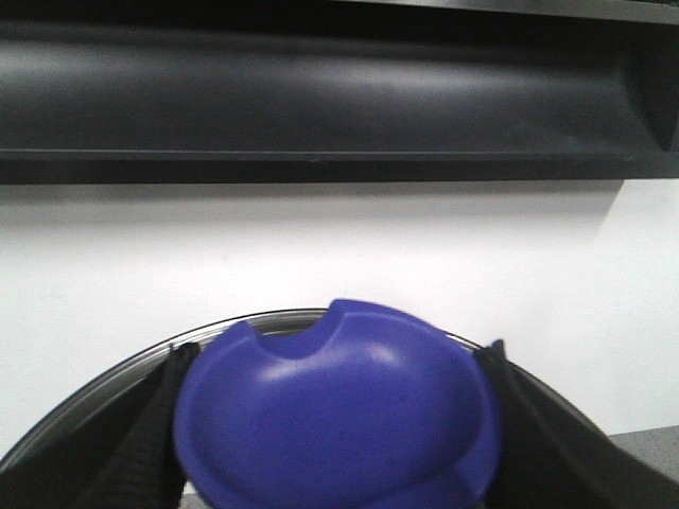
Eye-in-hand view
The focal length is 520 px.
distance from camera to pixel <54, 215>?
a) 278 millimeters b) 391 millimeters
b) 391 millimeters
Tell me the distance between the camera and pixel <246, 89>.
a) 186 millimeters b) 731 millimeters c) 369 millimeters
c) 369 millimeters
What depth does the camera see pixel <624, 233> at?
a) 843 millimeters b) 514 millimeters
b) 514 millimeters
What's the distance from my viewpoint to pixel <633, 486>?
a) 116 millimeters b) 33 millimeters c) 62 millimeters d) 17 millimeters
c) 62 millimeters
between pixel <368, 233> and pixel <266, 106> which is further from camera
a) pixel <266, 106> b) pixel <368, 233>
b) pixel <368, 233>
What's the distance from my viewpoint to pixel <148, 238>?
a) 410 millimeters b) 732 millimeters
a) 410 millimeters
Let me check the distance from pixel <246, 89> to pixel <148, 238>.
a) 83 millimeters b) 141 millimeters
b) 141 millimeters
